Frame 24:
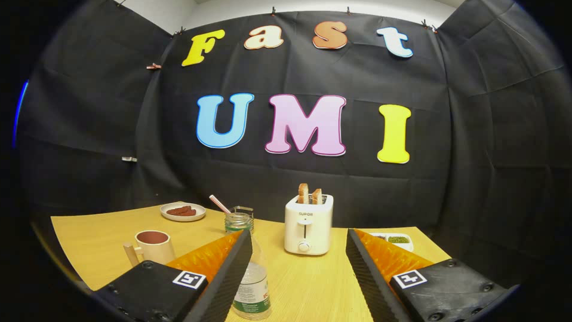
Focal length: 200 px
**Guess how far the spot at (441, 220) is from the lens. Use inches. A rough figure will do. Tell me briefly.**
26 inches from the camera.

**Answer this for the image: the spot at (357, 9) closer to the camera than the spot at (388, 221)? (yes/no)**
No

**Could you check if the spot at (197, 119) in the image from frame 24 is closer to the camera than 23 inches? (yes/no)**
No

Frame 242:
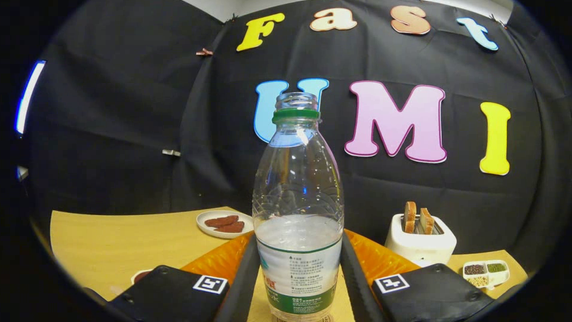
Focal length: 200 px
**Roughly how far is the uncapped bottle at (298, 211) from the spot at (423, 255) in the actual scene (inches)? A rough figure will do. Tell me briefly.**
roughly 10 inches

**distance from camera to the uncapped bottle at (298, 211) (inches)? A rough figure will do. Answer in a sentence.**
That's 4 inches.

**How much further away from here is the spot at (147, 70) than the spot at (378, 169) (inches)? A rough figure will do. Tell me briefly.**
Looks like 9 inches.

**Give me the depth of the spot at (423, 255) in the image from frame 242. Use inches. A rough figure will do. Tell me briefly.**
Close to 8 inches.

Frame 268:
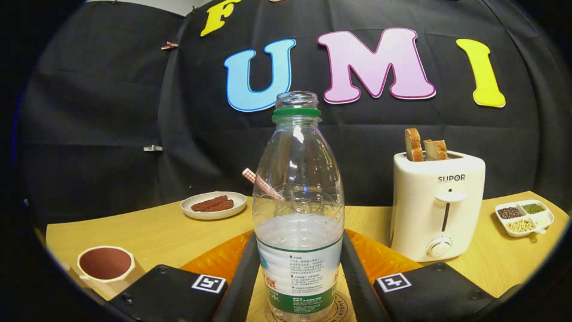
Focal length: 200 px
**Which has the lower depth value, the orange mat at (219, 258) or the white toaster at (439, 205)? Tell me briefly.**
Closer: the orange mat

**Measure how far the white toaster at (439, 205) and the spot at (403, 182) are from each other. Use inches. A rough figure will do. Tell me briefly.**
Around 2 inches.

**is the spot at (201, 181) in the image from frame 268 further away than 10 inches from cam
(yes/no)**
Yes

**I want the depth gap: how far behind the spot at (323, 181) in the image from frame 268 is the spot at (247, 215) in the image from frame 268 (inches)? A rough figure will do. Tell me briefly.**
14 inches more distance.

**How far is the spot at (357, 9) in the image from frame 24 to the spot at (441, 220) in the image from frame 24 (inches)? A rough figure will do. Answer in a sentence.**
It comes to 62 inches.

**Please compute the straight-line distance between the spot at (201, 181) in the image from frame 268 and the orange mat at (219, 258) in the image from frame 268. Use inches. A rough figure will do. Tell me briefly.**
Around 33 inches.

